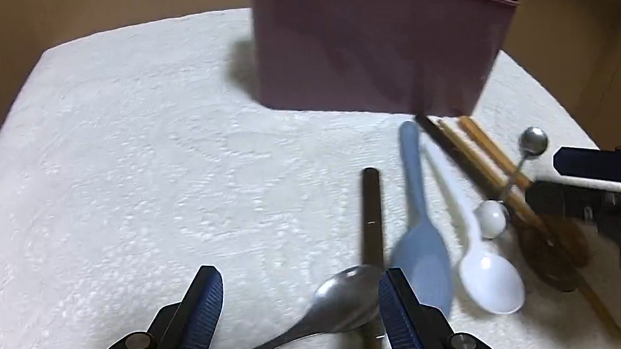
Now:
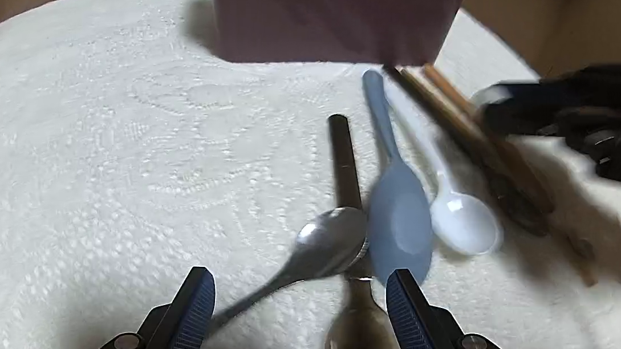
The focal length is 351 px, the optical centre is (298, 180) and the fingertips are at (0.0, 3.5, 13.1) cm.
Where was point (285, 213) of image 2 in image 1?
[309, 266]
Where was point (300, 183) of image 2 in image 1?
[326, 238]
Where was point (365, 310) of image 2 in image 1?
out of view
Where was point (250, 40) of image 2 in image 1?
[289, 86]
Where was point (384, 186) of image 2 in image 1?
[409, 243]
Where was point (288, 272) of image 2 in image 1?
[306, 324]
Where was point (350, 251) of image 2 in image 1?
[367, 309]
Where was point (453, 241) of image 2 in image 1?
[475, 299]
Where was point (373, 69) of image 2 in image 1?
[409, 121]
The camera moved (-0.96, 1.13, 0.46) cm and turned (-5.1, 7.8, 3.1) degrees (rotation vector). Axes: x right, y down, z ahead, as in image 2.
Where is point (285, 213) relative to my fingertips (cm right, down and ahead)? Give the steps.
Match in image 1: (309, 266)
Lens distortion: too large to triangulate
Estimated depth ≈ 16.3 cm
Right of the camera = (x − centre x) × depth ÷ focal length = (285 − 298) × 16.3 ÷ 351 = -0.6 cm
Down from the camera = (y − centre y) × depth ÷ focal length = (213 − 180) × 16.3 ÷ 351 = 1.5 cm
From the fingertips = (right, down, depth) − fingertips = (-0.6, 1.5, 16.3) − (0.0, 3.5, 13.1) = (-0.6, -2.0, 3.2) cm
Is that point where the fingertips would close? no
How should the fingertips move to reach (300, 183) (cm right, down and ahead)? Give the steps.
Match in image 1: (326, 238)
Lens distortion: small
With the camera's turn undone = (326, 238) rotated by (5.1, -7.8, -3.1) degrees = (280, 206)
Disparity in y = 206 − 183 = 23 px
Pixels from centre = 206 − 180 = 26 px
Depth = (focal length × move down − pixels from centre × move ahead) ÷ disparity = (351 × 1.13 − 26 × 0.46) ÷ 23 = (396.63 − 11.96) ÷ 23 = 384.67 ÷ 23 = 16.7 cm
Right of the camera = (x − centre x) × depth ÷ focal length = (300 − 298) × 16.7 ÷ 351 = 0.1 cm
Down from the camera = (y − centre y) × depth ÷ focal length = (183 − 180) × 16.7 ÷ 351 = 0.1 cm
From the fingertips = (right, down, depth) − fingertips = (0.1, 0.1, 16.7) − (0.0, 3.5, 13.1) = (0.1, -3.4, 3.6) cm
Is that point where the fingertips would close? no
